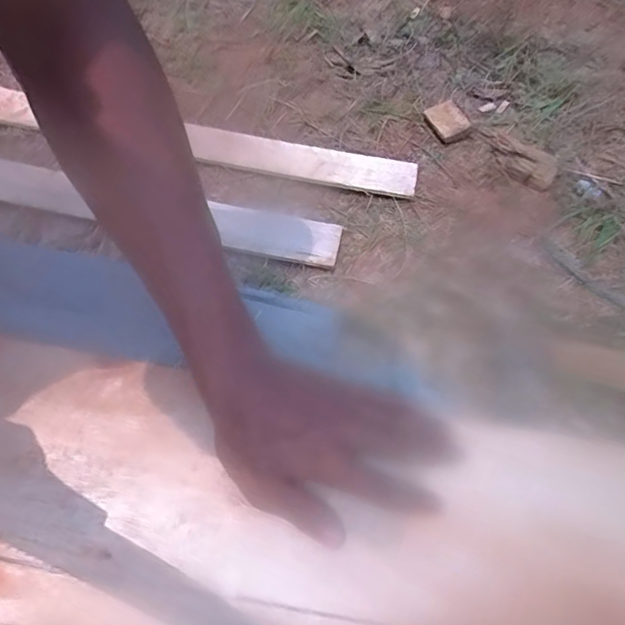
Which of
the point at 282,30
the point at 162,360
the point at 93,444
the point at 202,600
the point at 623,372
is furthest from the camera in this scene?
the point at 282,30

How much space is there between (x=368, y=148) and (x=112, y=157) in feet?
2.095

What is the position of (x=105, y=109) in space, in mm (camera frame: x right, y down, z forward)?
(-113, -111, 266)

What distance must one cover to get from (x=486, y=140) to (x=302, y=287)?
46.5 centimetres

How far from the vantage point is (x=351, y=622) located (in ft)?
1.017

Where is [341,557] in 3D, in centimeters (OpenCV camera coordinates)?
(1.9, 16.2, 32.4)

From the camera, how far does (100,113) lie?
26.6cm

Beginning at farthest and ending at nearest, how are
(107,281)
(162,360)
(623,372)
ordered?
(623,372)
(107,281)
(162,360)

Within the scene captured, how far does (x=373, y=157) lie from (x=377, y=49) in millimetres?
350

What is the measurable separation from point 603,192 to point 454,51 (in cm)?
44.0

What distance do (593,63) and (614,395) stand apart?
74.2cm

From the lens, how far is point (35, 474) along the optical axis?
336 millimetres

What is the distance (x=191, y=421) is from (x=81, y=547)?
10.4 centimetres

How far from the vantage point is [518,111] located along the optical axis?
3.101 feet

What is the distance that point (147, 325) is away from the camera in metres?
0.406

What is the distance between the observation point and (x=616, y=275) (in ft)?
2.406

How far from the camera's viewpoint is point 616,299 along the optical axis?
71.6 cm

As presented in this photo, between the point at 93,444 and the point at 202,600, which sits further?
the point at 93,444

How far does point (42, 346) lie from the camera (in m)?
0.395

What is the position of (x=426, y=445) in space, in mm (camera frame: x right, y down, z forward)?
(83, 97, 354)

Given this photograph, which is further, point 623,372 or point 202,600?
point 623,372

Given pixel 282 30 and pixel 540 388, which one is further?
pixel 282 30

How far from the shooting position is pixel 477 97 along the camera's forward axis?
3.109 ft
